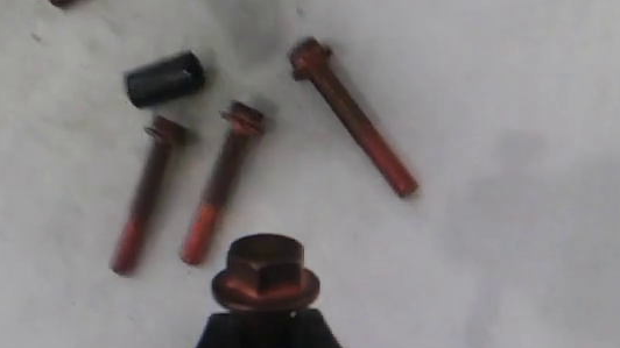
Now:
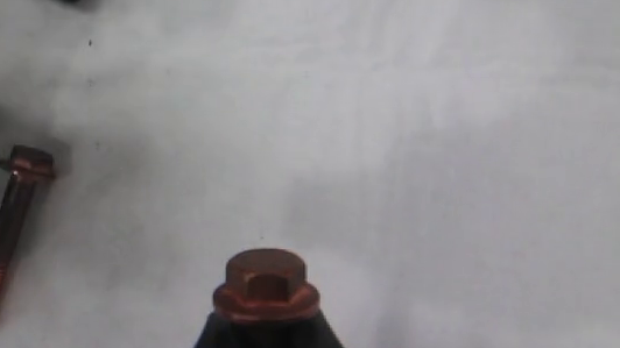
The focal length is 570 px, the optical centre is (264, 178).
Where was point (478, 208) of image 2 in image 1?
out of view
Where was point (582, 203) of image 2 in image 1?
out of view
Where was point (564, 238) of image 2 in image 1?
out of view
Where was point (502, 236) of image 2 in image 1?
out of view
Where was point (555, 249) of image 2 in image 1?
out of view
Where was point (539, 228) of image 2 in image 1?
out of view
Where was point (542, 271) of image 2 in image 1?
out of view
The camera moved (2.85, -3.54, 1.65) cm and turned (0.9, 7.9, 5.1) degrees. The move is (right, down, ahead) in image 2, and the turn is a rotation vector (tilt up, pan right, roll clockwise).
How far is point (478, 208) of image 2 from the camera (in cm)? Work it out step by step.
Same point in image 1: out of view, so can't triangulate
Depth by eye ≈ 18.5 cm
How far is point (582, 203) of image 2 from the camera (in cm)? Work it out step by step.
Same point in image 1: out of view, so can't triangulate
Depth by eye ≈ 18.1 cm
